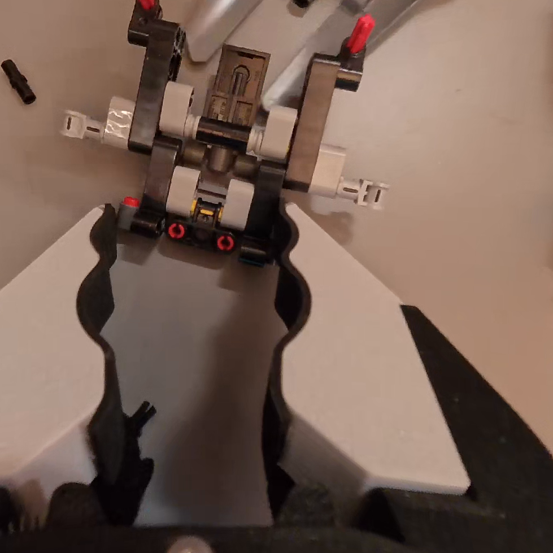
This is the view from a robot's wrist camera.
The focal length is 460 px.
Point [459, 392] — depth? [inches]
Answer: 3.2in
Need depth of point [510, 231] from the camera. [inches]
Answer: 6.6in
Estimate the camera's range to point [172, 1]. [inches]
Answer: 6.1in
I'm trying to tell which is farther from the camera, point [342, 251] or point [291, 417].
Answer: point [342, 251]
Let me know the depth of point [95, 271]. [inches]
Answer: 3.7in
If I drew a straight line from point [459, 392] to point [95, 271], how long would it be? [inches]
Answer: 2.9in
